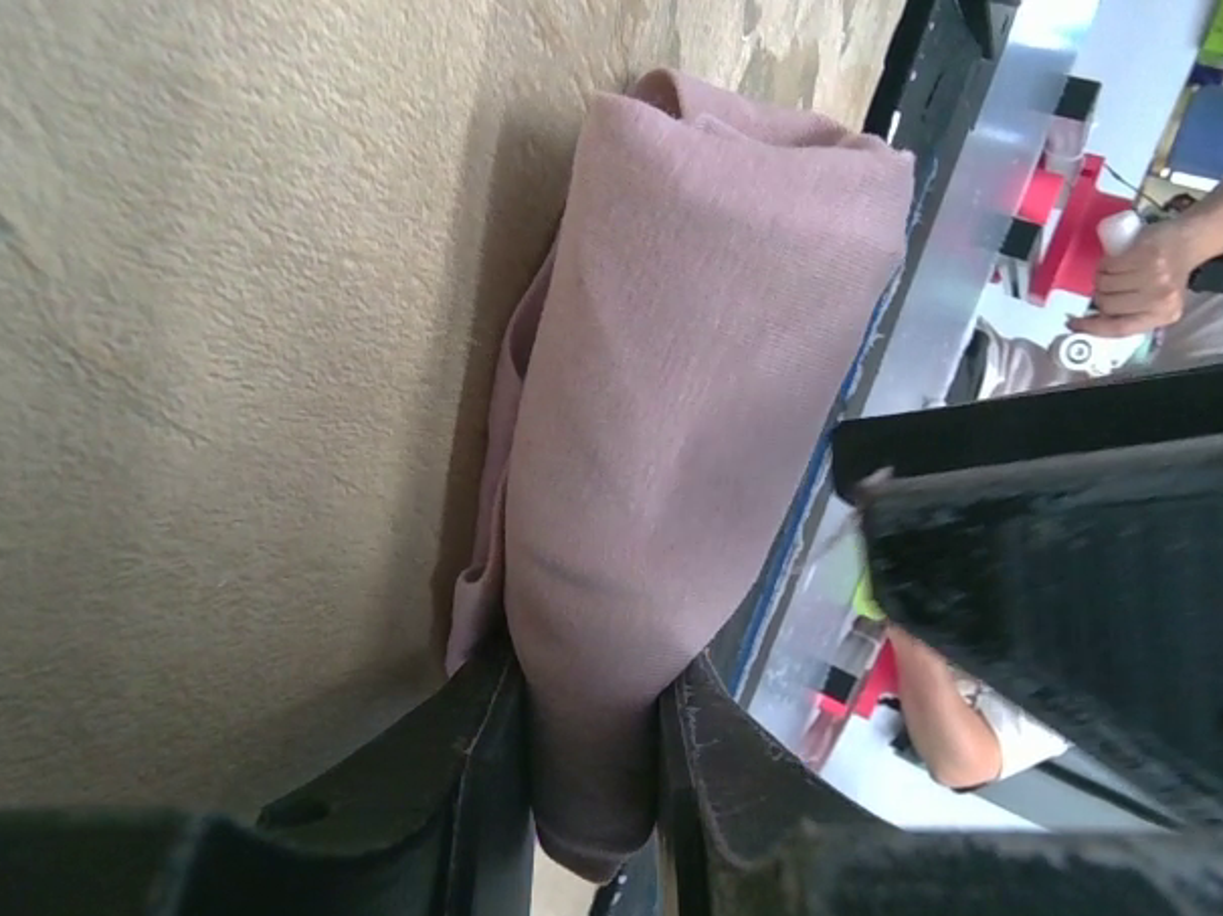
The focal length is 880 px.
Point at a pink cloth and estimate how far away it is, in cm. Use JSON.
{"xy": [686, 324], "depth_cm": 9.5}
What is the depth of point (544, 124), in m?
0.107
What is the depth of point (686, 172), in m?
0.088
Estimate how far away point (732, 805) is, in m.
0.072
